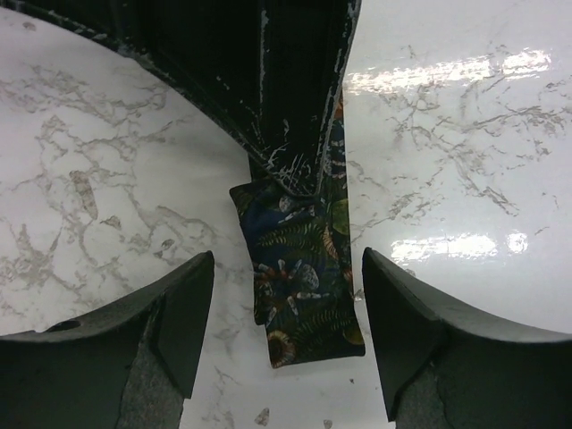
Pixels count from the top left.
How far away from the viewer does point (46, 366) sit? About 1.9 inches.
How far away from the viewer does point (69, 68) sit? About 6.8 inches.
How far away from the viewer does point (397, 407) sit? About 4.1 inches.
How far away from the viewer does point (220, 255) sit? About 6.9 inches.
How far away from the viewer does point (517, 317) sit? About 6.4 inches.
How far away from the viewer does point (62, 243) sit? About 7.2 inches.
